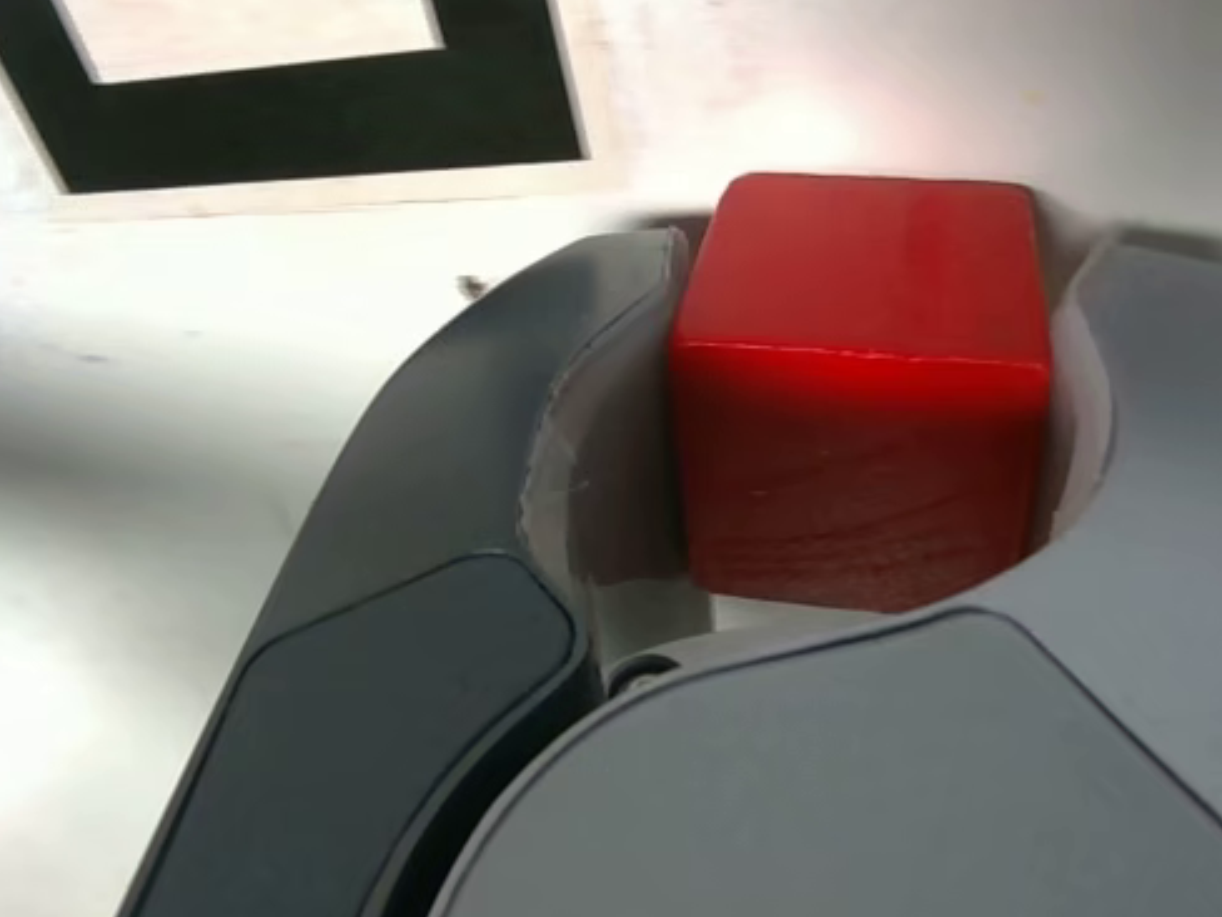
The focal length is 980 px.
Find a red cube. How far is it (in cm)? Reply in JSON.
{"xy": [865, 382], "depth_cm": 10.5}
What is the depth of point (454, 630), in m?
0.070
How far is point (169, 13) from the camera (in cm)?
14.5
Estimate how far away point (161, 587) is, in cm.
23.3
